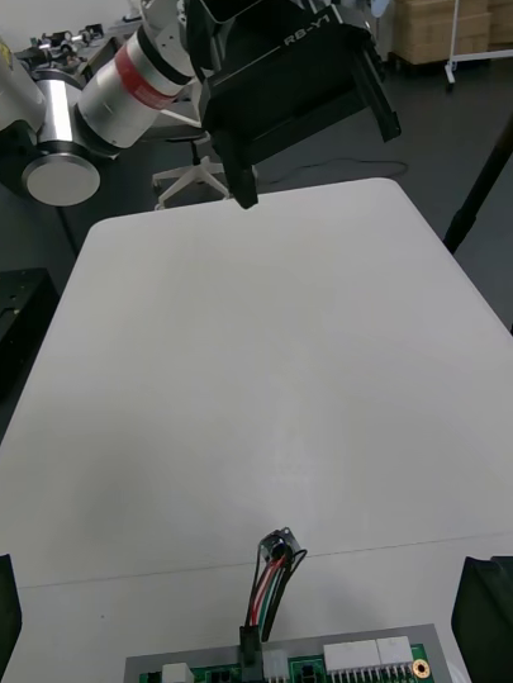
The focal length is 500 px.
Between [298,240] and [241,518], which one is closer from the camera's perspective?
[241,518]

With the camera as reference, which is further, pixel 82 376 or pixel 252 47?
pixel 82 376

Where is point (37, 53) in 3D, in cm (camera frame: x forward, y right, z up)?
(308.2, -140.6, 184.8)

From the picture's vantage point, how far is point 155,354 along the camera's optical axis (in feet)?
2.588

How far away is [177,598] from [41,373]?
44.8 cm

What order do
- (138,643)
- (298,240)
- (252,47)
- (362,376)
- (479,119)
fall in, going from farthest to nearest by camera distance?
1. (479,119)
2. (298,240)
3. (362,376)
4. (138,643)
5. (252,47)

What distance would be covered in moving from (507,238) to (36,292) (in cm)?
205.9

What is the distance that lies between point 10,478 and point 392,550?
0.471m

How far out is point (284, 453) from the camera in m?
0.613

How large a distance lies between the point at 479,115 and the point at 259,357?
3397 mm

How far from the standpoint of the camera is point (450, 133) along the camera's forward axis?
3214mm

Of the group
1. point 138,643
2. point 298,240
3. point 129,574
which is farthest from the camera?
point 298,240

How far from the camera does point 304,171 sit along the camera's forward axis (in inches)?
121.56

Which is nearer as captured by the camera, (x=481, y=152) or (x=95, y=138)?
(x=95, y=138)

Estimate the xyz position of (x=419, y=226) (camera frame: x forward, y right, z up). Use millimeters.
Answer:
(992, 324, 230)

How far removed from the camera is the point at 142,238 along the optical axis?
1.109 m

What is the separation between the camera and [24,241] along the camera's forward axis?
2.753 meters

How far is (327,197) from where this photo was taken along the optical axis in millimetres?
1151

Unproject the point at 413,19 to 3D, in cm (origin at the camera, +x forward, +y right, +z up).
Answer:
(371.6, 119.2, 244.6)

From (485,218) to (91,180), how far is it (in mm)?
2294

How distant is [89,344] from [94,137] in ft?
1.374

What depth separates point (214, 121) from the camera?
12.42 inches

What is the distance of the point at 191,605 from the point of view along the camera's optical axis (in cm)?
48.6
